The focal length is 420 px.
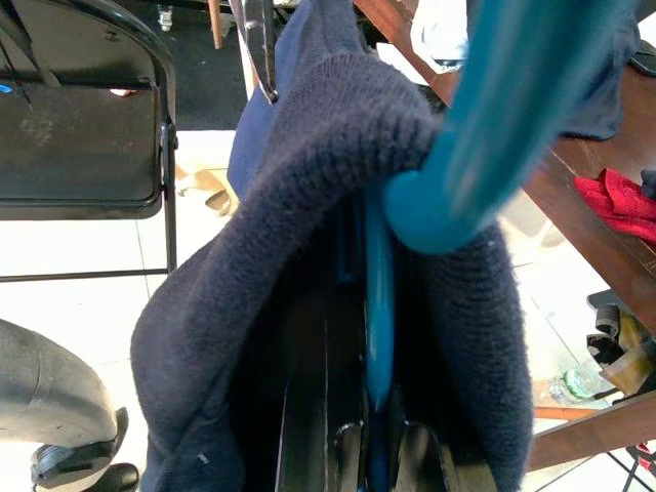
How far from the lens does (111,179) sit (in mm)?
680

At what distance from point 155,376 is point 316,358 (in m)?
0.033

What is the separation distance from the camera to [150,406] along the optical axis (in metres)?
0.081

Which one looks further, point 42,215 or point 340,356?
point 42,215

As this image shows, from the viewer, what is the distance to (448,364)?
6.7 cm

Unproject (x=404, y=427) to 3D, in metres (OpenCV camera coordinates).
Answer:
(0.012, 0.028, 0.062)

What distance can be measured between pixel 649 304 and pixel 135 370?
0.560 meters

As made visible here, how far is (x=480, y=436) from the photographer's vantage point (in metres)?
0.064

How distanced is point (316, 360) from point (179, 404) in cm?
2.9

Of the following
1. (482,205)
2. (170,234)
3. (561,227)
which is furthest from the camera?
(170,234)

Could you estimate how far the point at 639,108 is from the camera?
0.647 metres

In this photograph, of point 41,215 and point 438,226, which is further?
point 41,215

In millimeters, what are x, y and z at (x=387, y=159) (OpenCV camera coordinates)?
(9, -11, 60)

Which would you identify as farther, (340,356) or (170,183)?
(170,183)

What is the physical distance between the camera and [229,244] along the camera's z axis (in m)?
0.063

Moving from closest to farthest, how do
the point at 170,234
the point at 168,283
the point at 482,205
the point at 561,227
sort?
the point at 482,205 < the point at 168,283 < the point at 561,227 < the point at 170,234

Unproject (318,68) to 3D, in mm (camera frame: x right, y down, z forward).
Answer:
(-2, -39, 95)

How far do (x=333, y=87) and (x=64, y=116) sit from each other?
0.751m

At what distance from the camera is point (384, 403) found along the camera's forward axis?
67 millimetres

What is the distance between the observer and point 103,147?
692 mm

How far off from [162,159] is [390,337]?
2.347 feet

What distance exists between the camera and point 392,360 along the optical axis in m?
0.067

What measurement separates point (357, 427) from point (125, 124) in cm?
77.2
